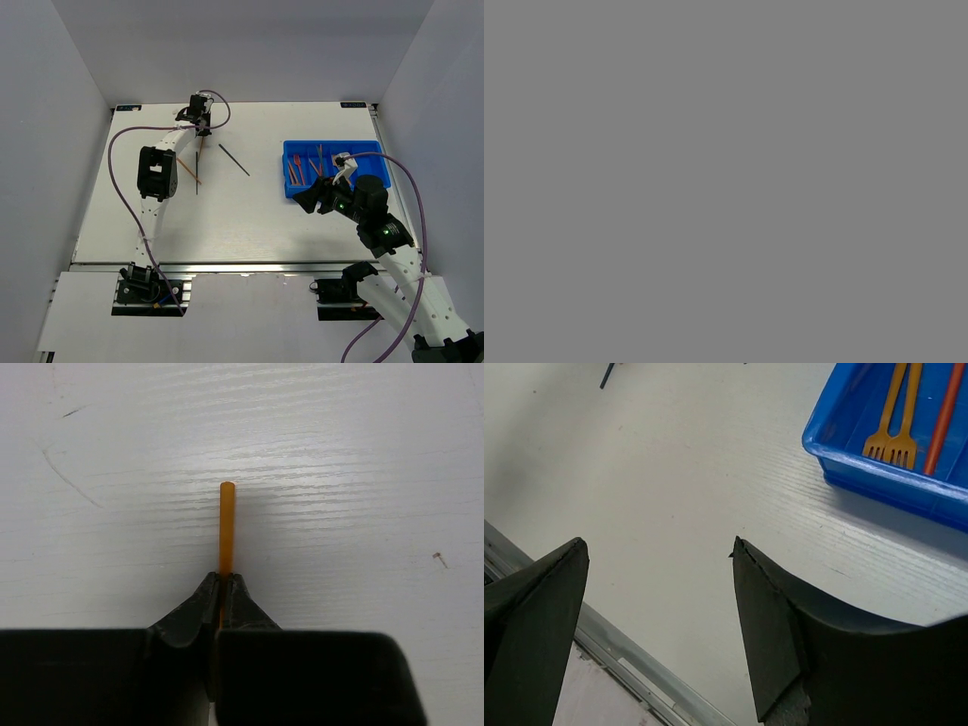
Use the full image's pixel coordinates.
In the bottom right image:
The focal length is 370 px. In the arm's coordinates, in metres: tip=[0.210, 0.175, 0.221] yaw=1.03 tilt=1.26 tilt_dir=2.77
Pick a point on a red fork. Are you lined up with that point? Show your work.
Red fork: pixel (953, 386)
Going straight down, the gripper lands at: (782, 592)
Offset right in the image ~ 0.152 m
Offset up in the image ~ 0.152 m
Image right, in the arm's axes = (cos(yaw), sin(yaw)) = (cos(1.03), sin(1.03)) = (0.515, 0.857)
Image up, in the arm's axes = (-sin(yaw), cos(yaw)) = (-0.857, 0.515)
Move = offset right * image right + offset up * image up = 0.152 * (0.515, 0.857) + 0.152 * (-0.857, 0.515) = (-0.052, 0.209) m
Target = tip + move = (0.210, 0.175) + (-0.052, 0.209) = (0.158, 0.384) m
Distance to move = sqrt((-0.052)**2 + 0.209**2) = 0.215 m
Lined up (within 0.02 m)? 0.215 >= 0.02, so no
